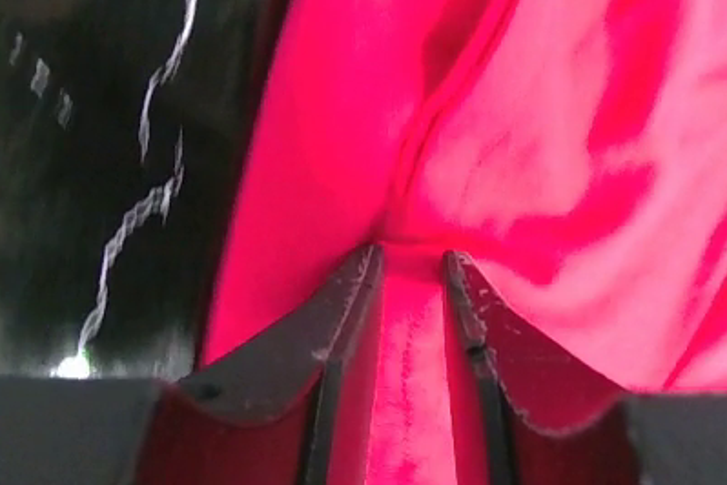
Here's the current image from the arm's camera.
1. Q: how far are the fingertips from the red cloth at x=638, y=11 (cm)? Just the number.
8.3
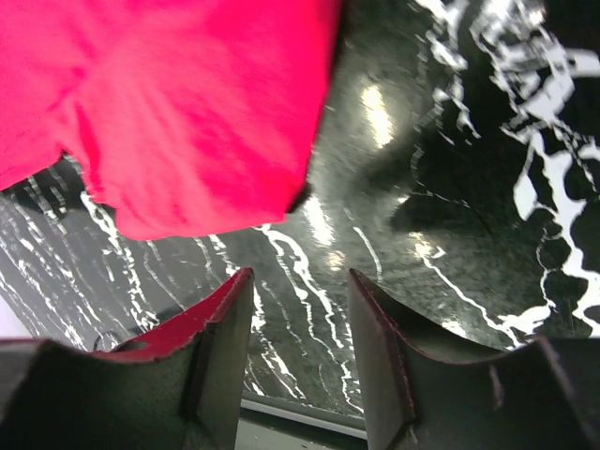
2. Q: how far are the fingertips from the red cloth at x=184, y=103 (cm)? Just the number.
10.6
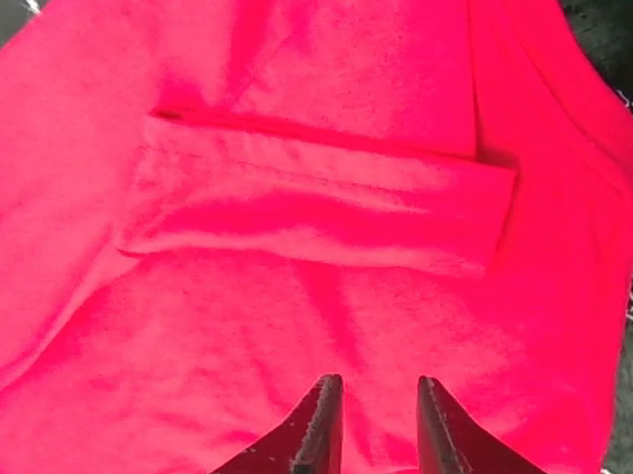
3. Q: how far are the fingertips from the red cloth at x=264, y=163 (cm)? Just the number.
14.4
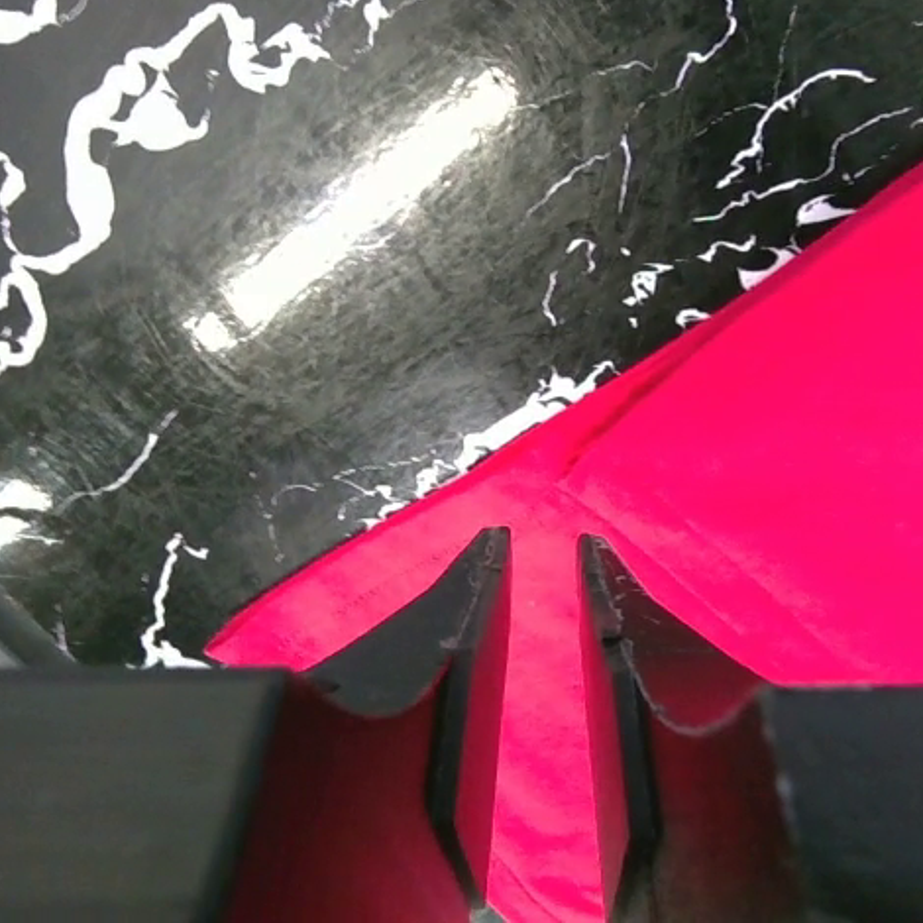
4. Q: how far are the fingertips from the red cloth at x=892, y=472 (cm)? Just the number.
10.6
